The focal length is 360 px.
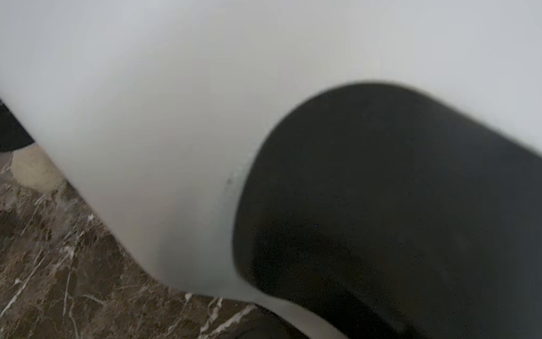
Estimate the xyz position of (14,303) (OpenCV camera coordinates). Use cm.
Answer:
(-29.9, 14.7, 42.9)

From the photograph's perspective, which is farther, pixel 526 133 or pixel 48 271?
pixel 48 271

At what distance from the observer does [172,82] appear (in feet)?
0.289

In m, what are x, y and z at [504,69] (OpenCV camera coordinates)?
(0.032, -0.013, 0.049)

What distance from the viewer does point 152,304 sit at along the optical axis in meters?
0.344

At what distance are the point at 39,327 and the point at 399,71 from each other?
18.65 inches

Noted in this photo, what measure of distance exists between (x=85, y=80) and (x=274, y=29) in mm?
60

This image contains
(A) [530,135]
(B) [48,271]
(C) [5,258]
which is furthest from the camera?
(C) [5,258]

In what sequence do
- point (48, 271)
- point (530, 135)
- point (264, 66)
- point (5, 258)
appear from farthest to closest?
point (5, 258) → point (48, 271) → point (264, 66) → point (530, 135)

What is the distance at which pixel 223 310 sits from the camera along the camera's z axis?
0.310 m

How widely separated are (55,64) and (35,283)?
15.92 inches

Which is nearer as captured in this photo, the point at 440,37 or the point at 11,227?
the point at 440,37

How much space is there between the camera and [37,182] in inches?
17.20

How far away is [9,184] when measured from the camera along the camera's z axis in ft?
1.640

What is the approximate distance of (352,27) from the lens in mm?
64

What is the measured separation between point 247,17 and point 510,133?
0.055m

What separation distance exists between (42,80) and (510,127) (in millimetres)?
122

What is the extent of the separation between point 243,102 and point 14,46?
0.095 metres

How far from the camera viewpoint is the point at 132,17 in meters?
0.097

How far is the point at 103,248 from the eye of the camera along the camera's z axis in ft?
1.287

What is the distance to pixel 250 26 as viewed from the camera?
78mm

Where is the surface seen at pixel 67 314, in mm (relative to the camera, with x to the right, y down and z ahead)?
(-215, 146, 388)

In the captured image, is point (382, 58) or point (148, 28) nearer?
point (382, 58)
